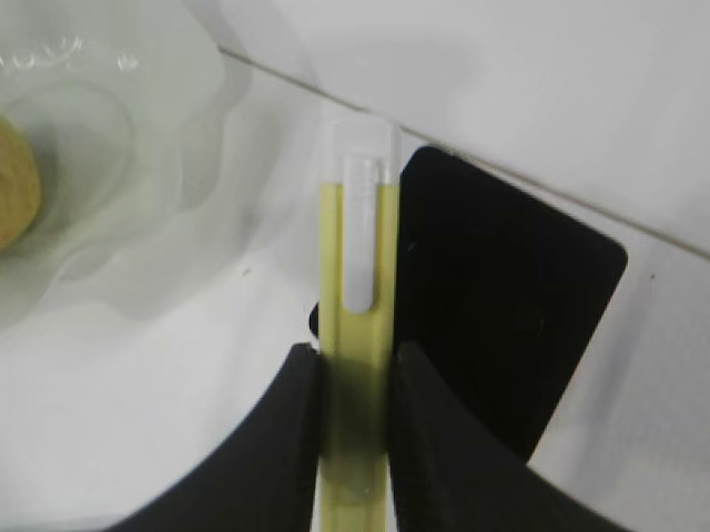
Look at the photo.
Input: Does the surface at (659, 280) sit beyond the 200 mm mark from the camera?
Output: yes
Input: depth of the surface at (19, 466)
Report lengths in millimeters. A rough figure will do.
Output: 263 mm
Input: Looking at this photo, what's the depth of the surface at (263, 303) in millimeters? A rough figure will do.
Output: 278 mm
